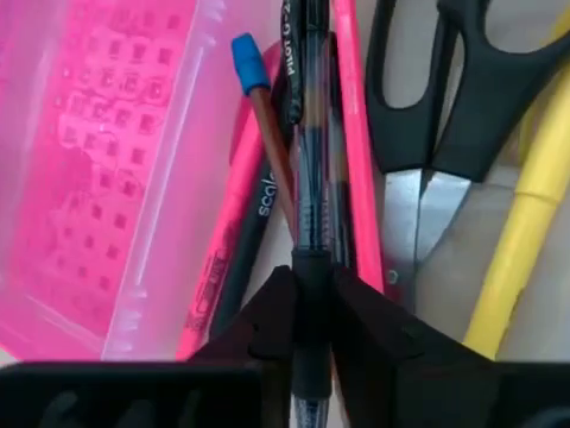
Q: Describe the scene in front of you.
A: You are looking down at a pale surface covered with stationery, including pink, black and yellow pens or markers, a thin brown pencil-like item with a blue end, and black-handled scissors. A translucent pink plastic basket or tray sits on the left. Your dark gripper is at the bottom, with a clear and black pen between its fingers.
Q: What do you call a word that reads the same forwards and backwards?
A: A palindrome
Q: Give the depth of the pink-red pen at 353,132 relative to the camera. (in mm) Leave out the unit.
A: 118
Q: How far from the camera would you say pixel 480,93 is? (in mm) Leave out the unit.
A: 102
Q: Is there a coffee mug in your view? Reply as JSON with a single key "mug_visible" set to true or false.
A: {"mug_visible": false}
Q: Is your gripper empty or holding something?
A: Holding a pen
